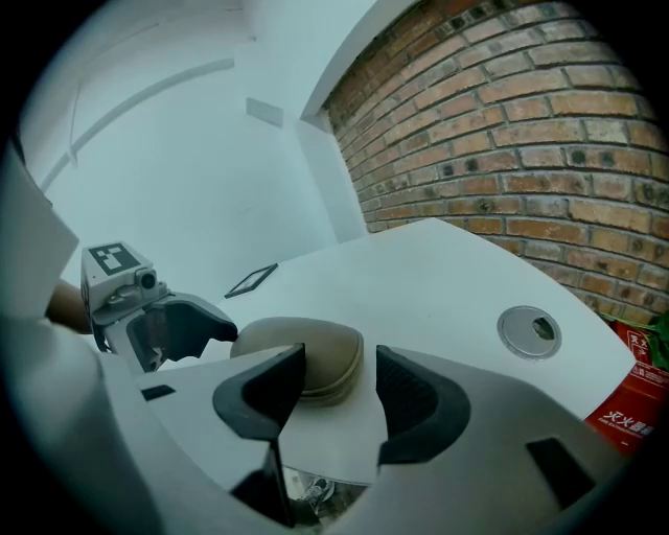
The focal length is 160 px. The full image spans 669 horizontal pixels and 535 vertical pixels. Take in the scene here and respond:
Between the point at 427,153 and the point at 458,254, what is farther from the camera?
the point at 427,153

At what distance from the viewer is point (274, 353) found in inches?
3.58

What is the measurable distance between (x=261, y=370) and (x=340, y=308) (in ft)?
0.594

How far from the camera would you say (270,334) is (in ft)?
0.442

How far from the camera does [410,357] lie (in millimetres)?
83

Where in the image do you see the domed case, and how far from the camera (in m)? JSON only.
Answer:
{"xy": [332, 352], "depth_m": 0.122}

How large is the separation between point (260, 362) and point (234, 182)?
0.932m

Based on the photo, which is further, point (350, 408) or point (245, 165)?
point (245, 165)

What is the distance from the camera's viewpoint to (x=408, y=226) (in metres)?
0.522

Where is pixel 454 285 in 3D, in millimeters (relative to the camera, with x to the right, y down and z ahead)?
(161, 24, 185)

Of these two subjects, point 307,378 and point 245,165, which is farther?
point 245,165

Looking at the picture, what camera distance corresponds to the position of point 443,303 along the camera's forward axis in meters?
0.167

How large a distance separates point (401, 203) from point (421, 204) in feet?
0.316

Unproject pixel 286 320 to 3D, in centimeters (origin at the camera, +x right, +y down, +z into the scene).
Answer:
(-4.7, 5.0, 14.3)

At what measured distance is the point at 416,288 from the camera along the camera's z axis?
0.213 meters

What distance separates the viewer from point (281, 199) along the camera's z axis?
790 millimetres

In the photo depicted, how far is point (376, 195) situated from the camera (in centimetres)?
70.6

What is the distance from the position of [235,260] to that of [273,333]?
0.800m
